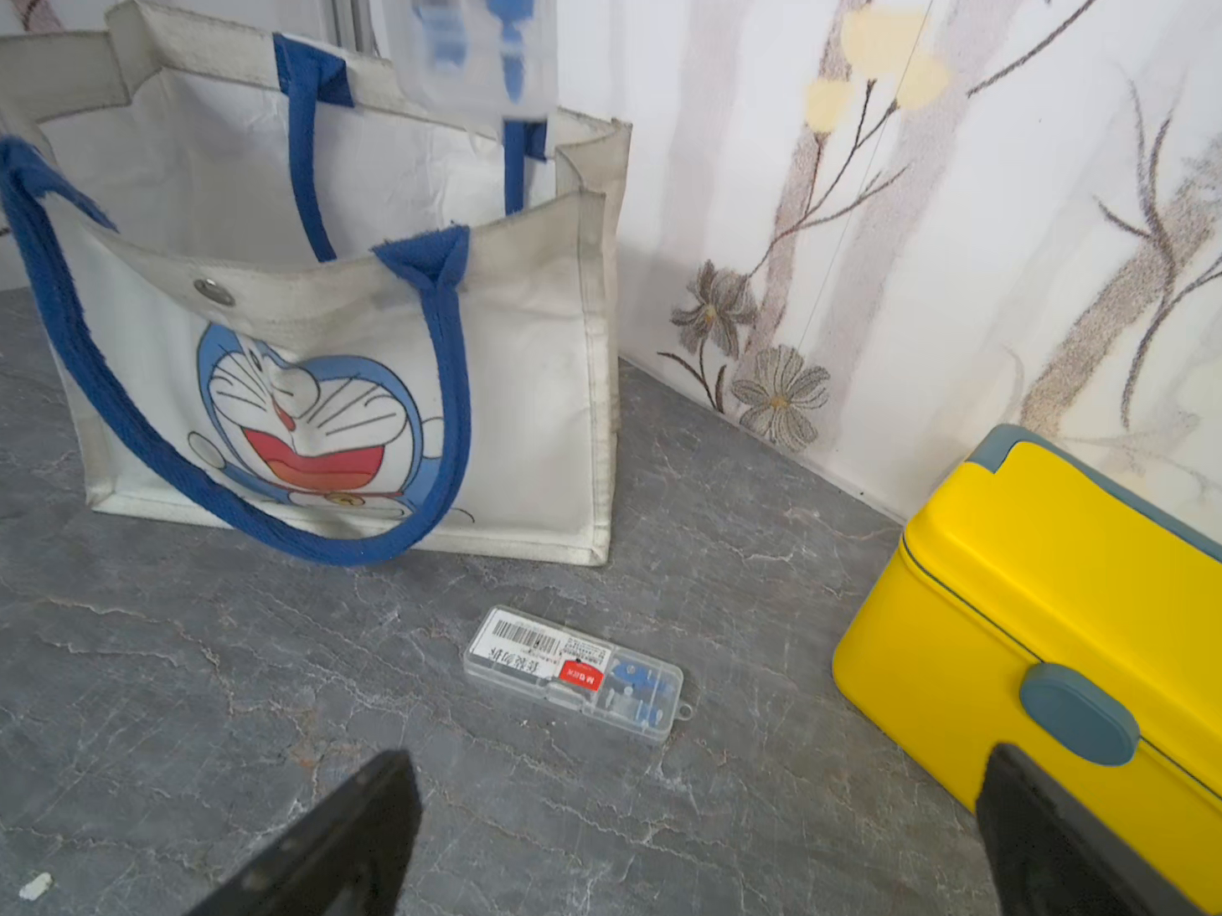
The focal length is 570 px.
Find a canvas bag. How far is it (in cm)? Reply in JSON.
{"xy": [361, 404], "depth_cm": 26.8}
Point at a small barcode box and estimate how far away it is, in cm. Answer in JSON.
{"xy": [528, 656], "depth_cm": 32.8}
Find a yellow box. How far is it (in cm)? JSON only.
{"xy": [1059, 603], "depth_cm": 26.0}
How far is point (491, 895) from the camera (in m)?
0.261
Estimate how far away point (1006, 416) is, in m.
0.460
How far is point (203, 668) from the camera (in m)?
0.301
